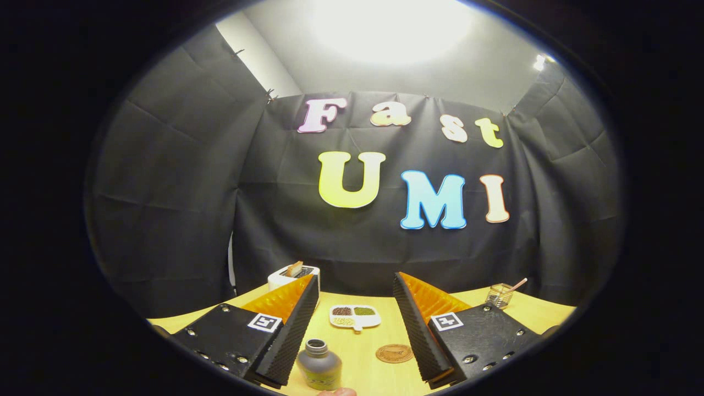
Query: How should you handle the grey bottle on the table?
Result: Grip it gently around its body and keep it upright in case anything inside spills.
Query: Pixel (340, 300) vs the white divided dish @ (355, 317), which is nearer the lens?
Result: the white divided dish @ (355, 317)
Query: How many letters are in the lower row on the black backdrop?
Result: There are three letters in the lower row.
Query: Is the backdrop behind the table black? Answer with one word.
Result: Yes
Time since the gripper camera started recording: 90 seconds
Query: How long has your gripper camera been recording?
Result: It has been recording for 90 seconds.
